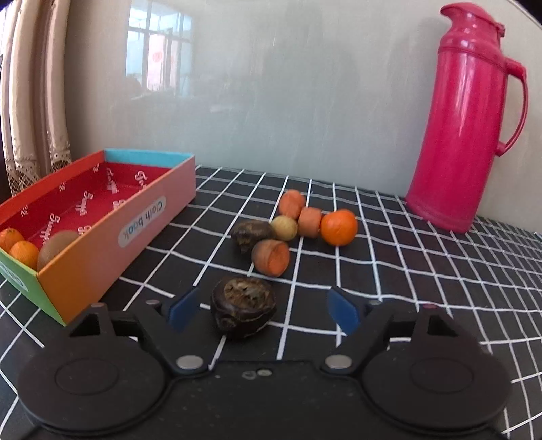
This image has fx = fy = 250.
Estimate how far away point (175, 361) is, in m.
0.055
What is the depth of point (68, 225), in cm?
23.7
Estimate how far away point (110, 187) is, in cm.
32.8
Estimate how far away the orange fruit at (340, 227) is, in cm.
25.6
